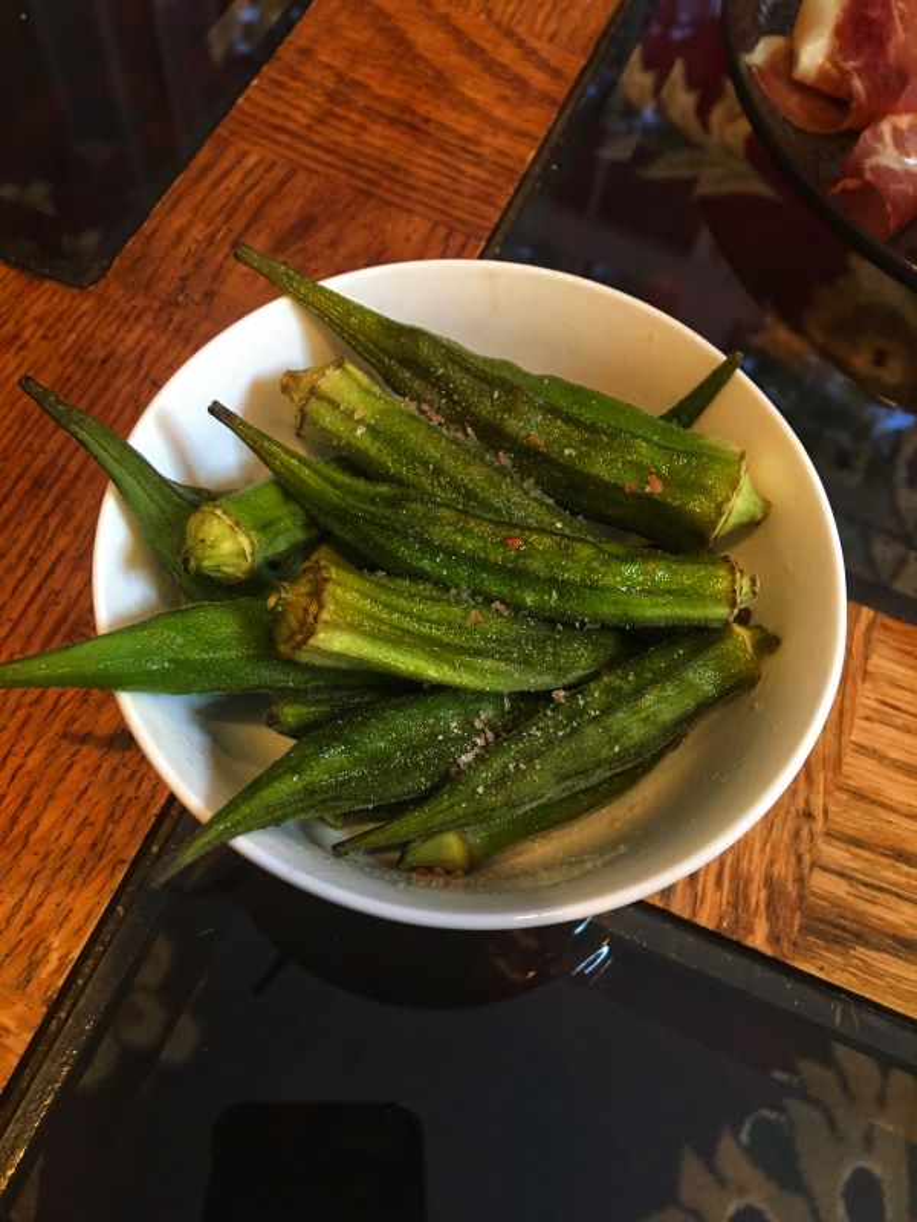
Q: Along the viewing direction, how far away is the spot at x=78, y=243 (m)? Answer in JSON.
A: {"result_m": 0.403}
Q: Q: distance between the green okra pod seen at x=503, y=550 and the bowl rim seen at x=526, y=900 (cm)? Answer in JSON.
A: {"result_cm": 6.8}
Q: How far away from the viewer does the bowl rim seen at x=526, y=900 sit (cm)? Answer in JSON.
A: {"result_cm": 28.7}
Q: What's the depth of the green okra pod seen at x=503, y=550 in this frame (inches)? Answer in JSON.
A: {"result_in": 12.3}
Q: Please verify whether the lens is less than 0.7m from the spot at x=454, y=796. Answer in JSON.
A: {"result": true}
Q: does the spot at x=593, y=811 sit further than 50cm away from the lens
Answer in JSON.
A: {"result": false}
